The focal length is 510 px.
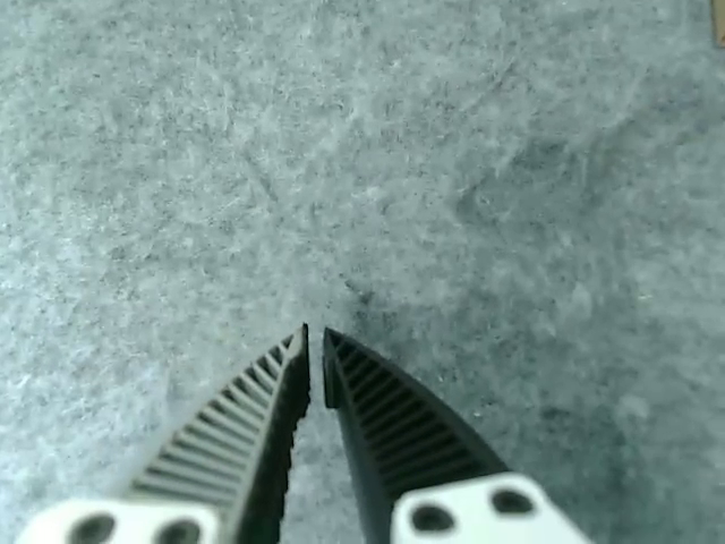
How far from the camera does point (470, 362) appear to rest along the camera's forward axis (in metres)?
0.156

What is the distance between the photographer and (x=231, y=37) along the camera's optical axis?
0.185 meters

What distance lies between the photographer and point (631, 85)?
165mm

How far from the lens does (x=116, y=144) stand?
7.25 inches

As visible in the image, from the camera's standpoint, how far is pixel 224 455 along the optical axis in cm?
9.1

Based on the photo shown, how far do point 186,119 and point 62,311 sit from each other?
7.9cm

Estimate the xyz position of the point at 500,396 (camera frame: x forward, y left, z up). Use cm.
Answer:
(15.4, -4.2, -3.6)

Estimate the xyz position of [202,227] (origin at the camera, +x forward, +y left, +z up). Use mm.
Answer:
(175, 54, 17)

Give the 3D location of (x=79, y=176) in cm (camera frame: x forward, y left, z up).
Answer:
(18.4, 10.0, 3.6)

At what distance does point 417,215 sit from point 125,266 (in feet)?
0.331

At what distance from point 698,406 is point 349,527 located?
0.351ft

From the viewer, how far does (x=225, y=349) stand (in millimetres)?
167

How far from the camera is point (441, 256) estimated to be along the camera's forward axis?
0.536 ft

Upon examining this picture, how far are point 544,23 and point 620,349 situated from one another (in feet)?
0.358

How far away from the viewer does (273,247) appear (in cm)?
17.1

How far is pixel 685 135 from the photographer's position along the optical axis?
0.161 m

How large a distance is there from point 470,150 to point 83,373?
14.8 cm

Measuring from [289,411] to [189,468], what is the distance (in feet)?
0.090
